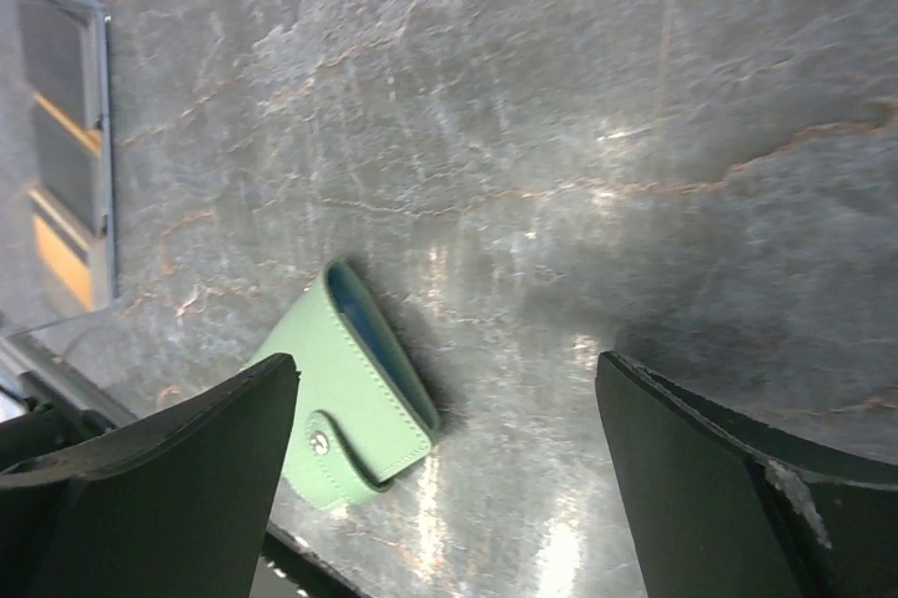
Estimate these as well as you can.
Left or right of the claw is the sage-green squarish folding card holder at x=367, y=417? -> Left
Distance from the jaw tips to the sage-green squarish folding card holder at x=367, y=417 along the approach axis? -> 0.012 m
